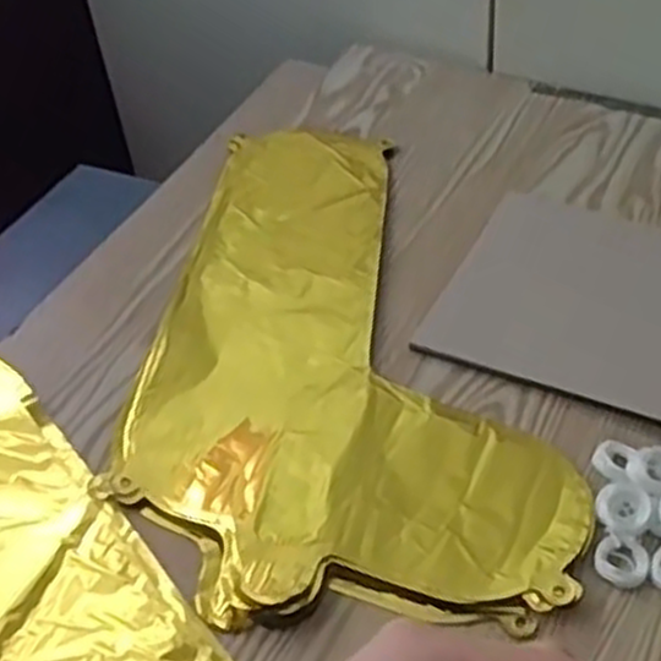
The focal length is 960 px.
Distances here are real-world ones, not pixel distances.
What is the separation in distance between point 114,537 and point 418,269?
0.268 m

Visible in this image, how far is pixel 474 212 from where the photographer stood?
26.70 inches

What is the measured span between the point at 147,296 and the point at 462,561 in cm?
28.2

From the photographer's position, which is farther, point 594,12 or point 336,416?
point 594,12

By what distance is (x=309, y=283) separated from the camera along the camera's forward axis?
0.628 m

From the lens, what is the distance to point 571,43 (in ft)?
2.579

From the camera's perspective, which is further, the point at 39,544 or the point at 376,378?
the point at 376,378

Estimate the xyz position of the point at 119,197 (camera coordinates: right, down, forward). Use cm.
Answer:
(-16.9, -10.7, 77.9)

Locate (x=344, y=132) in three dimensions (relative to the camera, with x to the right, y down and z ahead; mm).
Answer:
(11, -156, 765)

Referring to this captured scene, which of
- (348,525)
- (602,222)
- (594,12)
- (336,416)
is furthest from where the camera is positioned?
(594,12)

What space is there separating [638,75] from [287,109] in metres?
0.290

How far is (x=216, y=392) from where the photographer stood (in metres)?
0.564

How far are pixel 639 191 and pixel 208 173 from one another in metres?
0.317

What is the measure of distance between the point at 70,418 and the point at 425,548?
0.226m

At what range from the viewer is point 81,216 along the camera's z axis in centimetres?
75.9

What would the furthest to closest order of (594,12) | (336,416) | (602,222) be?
(594,12) > (602,222) > (336,416)

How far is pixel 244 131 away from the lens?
760 millimetres

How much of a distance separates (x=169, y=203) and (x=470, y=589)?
0.381m

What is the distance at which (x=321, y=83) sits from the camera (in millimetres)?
819

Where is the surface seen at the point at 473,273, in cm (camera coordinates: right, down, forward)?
(9.4, -3.8, 63.3)

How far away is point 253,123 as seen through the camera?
771 mm

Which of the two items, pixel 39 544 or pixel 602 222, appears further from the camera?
pixel 602 222

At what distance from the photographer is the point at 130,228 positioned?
2.287ft
